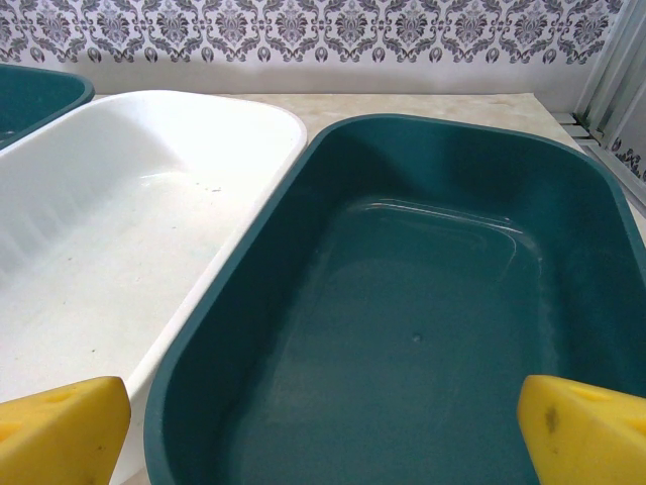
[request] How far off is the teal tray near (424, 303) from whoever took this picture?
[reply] About 223 millimeters.
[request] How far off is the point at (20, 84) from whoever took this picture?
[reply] About 323 millimeters.
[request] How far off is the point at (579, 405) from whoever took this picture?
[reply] About 74 millimeters.
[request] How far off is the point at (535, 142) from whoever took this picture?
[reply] About 234 millimeters.
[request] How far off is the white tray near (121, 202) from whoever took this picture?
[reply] About 291 millimeters.
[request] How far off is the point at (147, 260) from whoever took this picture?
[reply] About 250 millimeters.
